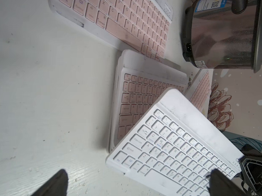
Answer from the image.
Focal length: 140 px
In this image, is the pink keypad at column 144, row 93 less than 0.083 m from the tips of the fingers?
No
